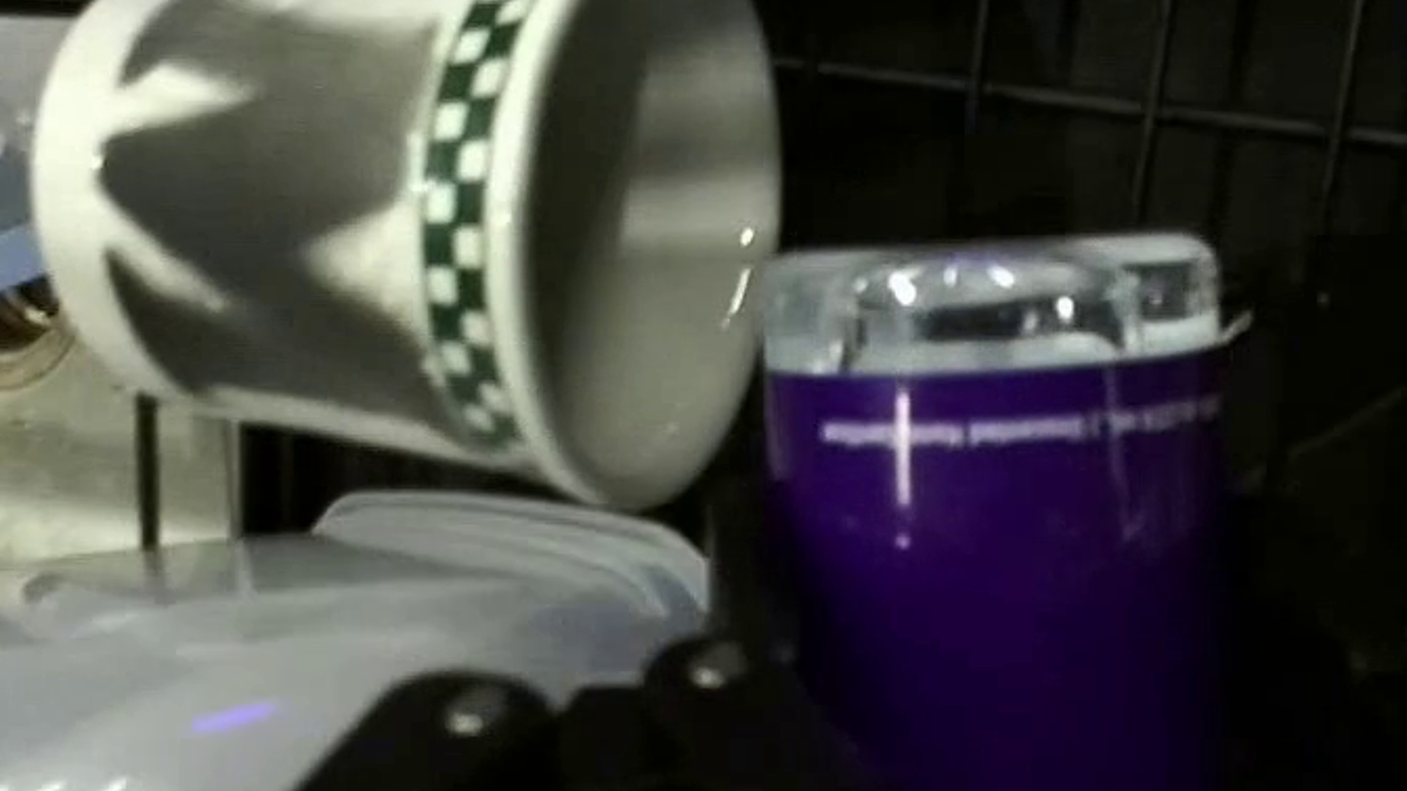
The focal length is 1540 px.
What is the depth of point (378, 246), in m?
0.20
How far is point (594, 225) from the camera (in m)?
0.26
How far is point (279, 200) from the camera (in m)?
0.21
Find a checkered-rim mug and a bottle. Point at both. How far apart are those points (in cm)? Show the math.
Checkered-rim mug: at (407, 143), depth: about 19.7 cm
Bottle: at (994, 374), depth: about 14.4 cm
Gap in the image plane: about 7.3 cm
Depth gap = 19.7 - 14.4 = 5.3 cm
Distance = sqrt(gap in the image plane^2 + depth gap^2) = sqrt(7.3^2 + 5.3^2) = 9.0 cm
